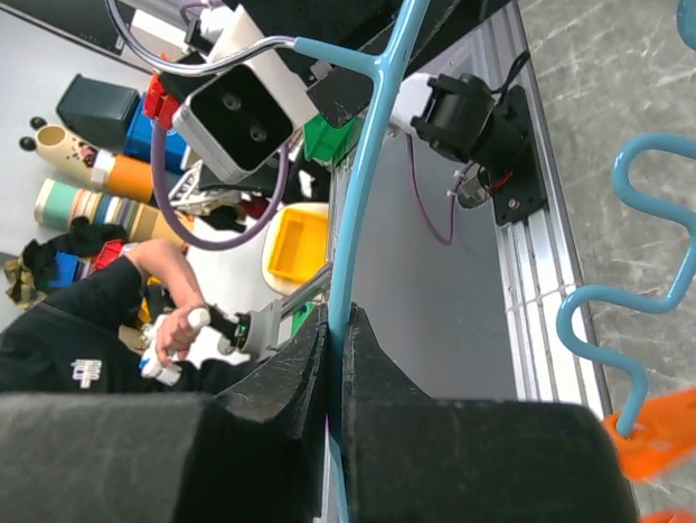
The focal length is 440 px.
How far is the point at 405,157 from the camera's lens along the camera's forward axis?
0.83 metres

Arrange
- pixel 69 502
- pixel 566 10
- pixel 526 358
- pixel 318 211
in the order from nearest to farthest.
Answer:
pixel 69 502
pixel 526 358
pixel 566 10
pixel 318 211

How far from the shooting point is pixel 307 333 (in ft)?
0.37

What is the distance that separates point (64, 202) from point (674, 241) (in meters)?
2.49

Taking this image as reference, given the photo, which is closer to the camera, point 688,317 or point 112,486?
point 112,486

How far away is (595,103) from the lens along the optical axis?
0.48 metres

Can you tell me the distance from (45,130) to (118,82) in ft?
1.99

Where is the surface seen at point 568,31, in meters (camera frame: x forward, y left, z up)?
(0.548, -0.282, 0.293)

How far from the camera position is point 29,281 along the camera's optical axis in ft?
6.56

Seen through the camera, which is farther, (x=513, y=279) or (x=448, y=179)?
(x=448, y=179)

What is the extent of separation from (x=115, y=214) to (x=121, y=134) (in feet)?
1.51

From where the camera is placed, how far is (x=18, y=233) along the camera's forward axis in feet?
7.00

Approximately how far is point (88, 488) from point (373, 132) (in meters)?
0.10

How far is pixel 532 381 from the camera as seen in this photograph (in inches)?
17.65

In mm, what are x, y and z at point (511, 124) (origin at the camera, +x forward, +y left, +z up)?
(555, -209, 174)

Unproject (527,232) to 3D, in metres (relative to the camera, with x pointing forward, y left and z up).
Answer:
(0.515, -0.212, 0.034)

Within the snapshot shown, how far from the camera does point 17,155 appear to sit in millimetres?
2231

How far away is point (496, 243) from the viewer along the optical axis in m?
0.55

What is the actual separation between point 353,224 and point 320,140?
1.05 m

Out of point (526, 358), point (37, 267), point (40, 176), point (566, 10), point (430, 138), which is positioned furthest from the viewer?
point (40, 176)

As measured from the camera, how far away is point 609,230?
42.3cm

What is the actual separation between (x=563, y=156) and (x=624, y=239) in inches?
5.45

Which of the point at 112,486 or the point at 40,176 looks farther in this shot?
the point at 40,176
